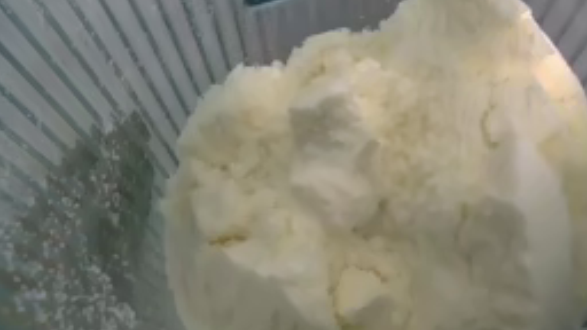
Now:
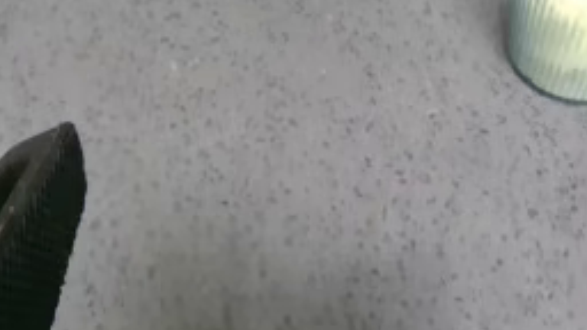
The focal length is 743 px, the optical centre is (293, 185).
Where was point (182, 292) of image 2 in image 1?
out of view
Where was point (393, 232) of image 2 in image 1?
out of view
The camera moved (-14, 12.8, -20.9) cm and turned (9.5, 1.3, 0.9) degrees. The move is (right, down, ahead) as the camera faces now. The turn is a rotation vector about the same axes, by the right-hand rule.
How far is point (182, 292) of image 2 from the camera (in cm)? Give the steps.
Same point in image 1: out of view, so can't triangulate
Estimated depth ≈ 32.9 cm
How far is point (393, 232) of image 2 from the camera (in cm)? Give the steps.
Same point in image 1: out of view, so can't triangulate
Estimated depth ≈ 33.6 cm
